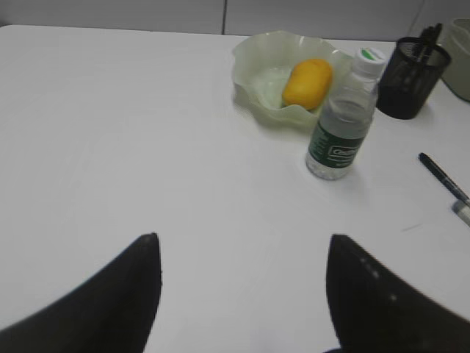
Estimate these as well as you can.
Seen from the camera, the desk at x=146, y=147 lies at a depth of 48 cm.
Seen from the camera, the plate lies at a depth of 61 cm.
Seen from the camera, the bottle lies at a depth of 41 cm.
Lengthwise, the bottle comes in at around 17 cm.
